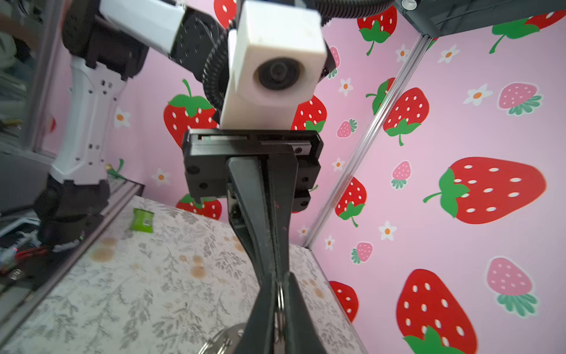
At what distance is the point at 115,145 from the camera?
2.144 feet

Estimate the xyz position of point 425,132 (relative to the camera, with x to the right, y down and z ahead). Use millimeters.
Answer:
(491, -126, 665)

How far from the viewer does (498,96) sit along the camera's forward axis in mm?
528

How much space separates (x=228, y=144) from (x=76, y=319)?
418mm

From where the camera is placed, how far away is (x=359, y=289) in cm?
66.8

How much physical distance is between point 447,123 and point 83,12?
0.869 m

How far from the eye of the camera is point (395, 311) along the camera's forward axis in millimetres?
551

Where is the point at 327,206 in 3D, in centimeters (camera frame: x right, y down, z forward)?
(22.0, 14.5, 91.5)

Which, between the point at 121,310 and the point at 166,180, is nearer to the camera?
the point at 121,310

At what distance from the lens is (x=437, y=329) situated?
0.465 metres

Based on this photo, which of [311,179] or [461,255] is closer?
[311,179]

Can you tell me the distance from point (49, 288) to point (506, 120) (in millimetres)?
1015

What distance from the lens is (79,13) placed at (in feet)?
0.918

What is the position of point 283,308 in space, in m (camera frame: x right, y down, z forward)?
(0.001, 0.052, 0.081)

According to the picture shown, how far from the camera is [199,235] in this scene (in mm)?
625

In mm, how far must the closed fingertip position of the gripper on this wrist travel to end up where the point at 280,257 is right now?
14

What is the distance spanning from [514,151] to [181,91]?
0.914 m

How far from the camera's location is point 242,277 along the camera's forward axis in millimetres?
566

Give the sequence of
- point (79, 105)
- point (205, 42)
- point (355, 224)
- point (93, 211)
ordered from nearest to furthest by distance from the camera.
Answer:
1. point (205, 42)
2. point (79, 105)
3. point (93, 211)
4. point (355, 224)

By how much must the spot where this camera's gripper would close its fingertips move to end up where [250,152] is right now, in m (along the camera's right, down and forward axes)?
(-0.018, -0.062, 0.034)

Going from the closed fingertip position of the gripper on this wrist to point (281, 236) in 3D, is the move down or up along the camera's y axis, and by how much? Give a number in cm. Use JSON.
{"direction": "up", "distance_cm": 1.7}

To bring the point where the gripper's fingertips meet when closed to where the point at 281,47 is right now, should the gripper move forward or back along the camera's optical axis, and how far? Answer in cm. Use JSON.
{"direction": "back", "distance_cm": 1.7}

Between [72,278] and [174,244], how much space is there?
20.4cm

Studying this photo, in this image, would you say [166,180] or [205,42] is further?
[166,180]

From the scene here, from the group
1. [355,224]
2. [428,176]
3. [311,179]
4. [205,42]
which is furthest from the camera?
[355,224]

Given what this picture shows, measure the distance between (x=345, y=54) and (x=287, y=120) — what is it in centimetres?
74.7

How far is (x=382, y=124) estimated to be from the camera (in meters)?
0.836
